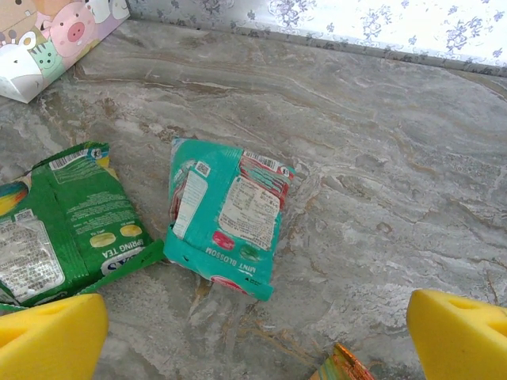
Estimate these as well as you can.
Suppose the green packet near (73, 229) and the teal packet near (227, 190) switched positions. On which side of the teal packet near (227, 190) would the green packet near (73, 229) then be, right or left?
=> right
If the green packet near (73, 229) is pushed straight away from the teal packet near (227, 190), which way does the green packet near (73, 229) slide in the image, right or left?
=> left
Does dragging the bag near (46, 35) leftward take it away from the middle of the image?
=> yes
